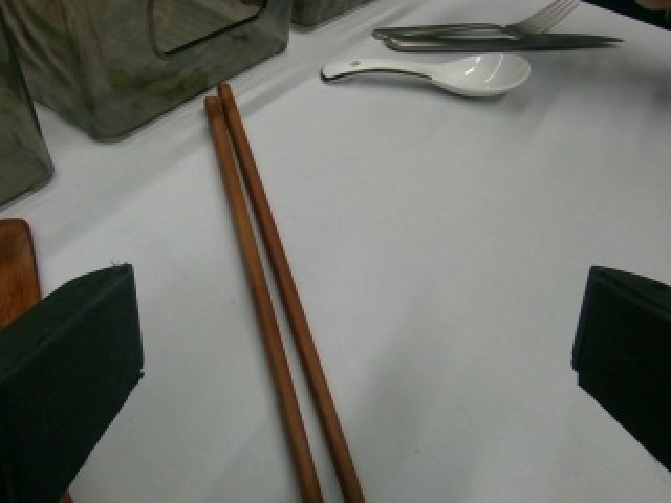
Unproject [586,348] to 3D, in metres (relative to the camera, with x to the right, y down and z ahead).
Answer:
(0.046, 0.018, 0.084)

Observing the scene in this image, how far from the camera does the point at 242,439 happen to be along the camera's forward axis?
0.454ft

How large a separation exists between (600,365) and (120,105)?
20.8 centimetres

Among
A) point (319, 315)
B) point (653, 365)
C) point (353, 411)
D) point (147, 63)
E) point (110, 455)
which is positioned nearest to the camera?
point (653, 365)

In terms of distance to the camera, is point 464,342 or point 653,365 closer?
point 653,365

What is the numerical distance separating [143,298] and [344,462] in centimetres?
9.0

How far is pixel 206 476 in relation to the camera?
0.426 feet

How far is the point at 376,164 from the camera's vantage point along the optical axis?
239mm

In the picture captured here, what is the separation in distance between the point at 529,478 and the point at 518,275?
88 mm

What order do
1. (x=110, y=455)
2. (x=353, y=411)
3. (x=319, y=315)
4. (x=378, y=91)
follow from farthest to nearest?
(x=378, y=91)
(x=319, y=315)
(x=353, y=411)
(x=110, y=455)

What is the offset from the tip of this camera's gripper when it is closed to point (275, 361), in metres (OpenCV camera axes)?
(-0.025, 0.030, 0.040)

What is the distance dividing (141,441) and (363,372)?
75mm

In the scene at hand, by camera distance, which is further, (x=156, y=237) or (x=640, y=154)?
(x=640, y=154)

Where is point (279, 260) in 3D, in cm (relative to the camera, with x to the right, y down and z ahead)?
(-2.2, 0.4, 18.2)

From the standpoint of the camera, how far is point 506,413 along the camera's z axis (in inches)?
6.37

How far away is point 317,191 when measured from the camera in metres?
0.217

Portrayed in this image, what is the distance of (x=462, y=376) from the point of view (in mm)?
168

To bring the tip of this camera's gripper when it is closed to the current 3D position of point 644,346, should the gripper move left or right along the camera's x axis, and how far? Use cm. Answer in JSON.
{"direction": "right", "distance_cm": 4.4}

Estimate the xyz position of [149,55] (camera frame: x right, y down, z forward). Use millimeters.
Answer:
(-84, -89, 202)

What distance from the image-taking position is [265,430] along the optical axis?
0.141 metres

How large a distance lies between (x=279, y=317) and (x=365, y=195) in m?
0.081

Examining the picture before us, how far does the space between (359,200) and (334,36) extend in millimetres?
168

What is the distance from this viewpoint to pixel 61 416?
0.204ft

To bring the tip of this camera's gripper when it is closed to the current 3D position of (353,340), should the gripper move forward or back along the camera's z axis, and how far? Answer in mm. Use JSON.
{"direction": "forward", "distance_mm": 55}

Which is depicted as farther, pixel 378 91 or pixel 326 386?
pixel 378 91

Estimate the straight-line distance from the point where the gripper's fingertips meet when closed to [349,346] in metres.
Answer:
0.060

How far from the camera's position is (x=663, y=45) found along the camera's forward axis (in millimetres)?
434
